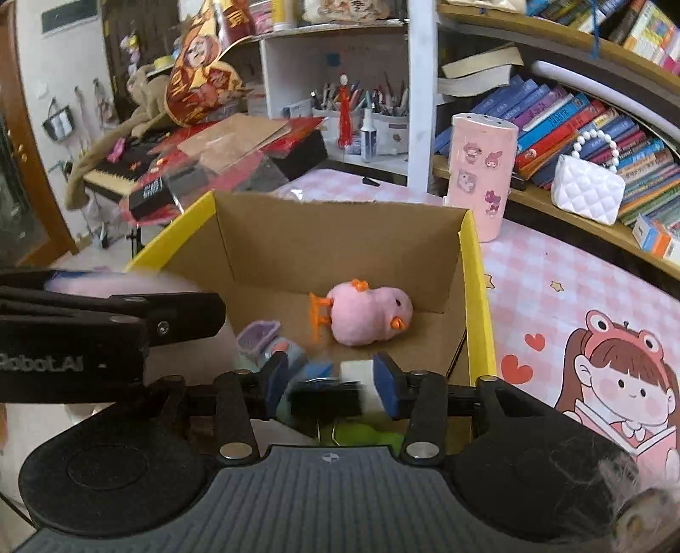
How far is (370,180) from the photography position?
55.1 cm

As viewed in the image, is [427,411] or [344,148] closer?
[427,411]

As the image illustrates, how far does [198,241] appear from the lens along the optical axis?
272 millimetres

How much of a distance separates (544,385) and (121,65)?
253.3 cm

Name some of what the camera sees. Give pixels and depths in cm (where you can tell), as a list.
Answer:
- yellow cardboard box (476, 272): 17.5 cm
- pink cartoon canister (483, 170): 33.7 cm
- white quilted purse (589, 192): 34.7 cm
- black binder clip (325, 402)
- pink chick plush (370, 315): 25.3 cm

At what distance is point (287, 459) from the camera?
0.178ft

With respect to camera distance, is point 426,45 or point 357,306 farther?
point 426,45

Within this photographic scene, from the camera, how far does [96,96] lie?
1.558 metres

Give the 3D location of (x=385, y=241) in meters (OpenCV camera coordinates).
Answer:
(0.048, -0.034, 0.263)

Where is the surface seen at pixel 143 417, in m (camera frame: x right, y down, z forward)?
(-0.046, 0.034, 0.065)

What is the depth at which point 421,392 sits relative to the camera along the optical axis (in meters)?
0.081

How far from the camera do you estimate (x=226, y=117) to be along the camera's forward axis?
0.782 meters

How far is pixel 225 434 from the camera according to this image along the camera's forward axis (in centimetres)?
6.1

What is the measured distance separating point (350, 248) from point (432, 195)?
304mm

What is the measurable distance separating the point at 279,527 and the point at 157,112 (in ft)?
3.873

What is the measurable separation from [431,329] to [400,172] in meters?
0.413

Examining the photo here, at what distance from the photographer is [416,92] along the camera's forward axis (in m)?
0.425

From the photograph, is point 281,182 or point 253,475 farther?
point 281,182
